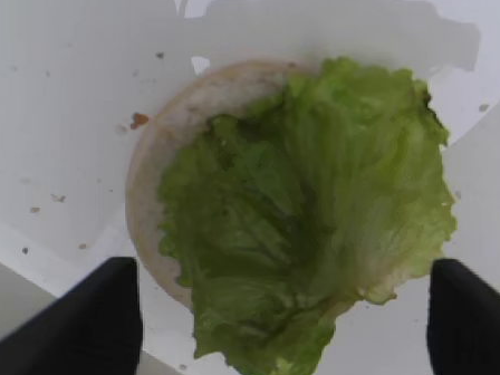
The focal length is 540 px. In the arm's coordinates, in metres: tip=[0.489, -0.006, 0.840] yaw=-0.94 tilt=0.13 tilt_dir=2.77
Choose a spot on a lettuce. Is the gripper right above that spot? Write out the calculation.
Lettuce: at (308, 203)
Spot straight below the gripper: (294, 235)
Gap right in the image ≈ 0.003 m
Gap up in the image ≈ 0.008 m
Image right, in the arm's axes = (cos(yaw), sin(yaw)) = (cos(-0.94), sin(-0.94)) = (0.590, -0.808)
Image up, in the arm's axes = (-sin(yaw), cos(yaw)) = (0.808, 0.590)
Move = gap right * image right + gap up * image up = 0.003 * (0.590, -0.808) + 0.008 * (0.808, 0.590) = (0.008, 0.002) m
Target = tip + move = (0.489, -0.006) + (0.008, 0.002) = (0.497, -0.004) m
Distance to move = sqrt(0.008^2 + 0.002^2) = 0.008 m
Lined up (within 0.02 m)? 0.008 < 0.02, so yes
